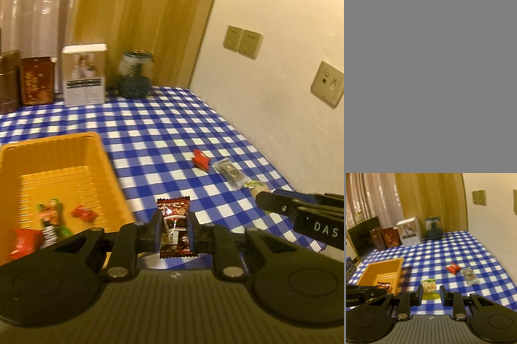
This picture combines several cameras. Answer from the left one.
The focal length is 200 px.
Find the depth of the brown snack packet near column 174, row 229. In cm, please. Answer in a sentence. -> Measured from the camera, the brown snack packet near column 174, row 229 is 14.3 cm away.
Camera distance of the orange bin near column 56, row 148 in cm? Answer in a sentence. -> The estimated depth of the orange bin near column 56, row 148 from the camera is 33.8 cm.
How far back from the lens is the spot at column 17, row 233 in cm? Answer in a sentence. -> In this image, the depth of the spot at column 17, row 233 is roughly 21.3 cm.
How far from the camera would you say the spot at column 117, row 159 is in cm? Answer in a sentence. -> From where the picture was taken, the spot at column 117, row 159 is about 41.9 cm away.
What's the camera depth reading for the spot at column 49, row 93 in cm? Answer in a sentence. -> The estimated depth of the spot at column 49, row 93 from the camera is 50.6 cm.
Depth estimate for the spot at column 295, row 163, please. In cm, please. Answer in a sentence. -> The spot at column 295, row 163 lies at roughly 45.5 cm from the camera.
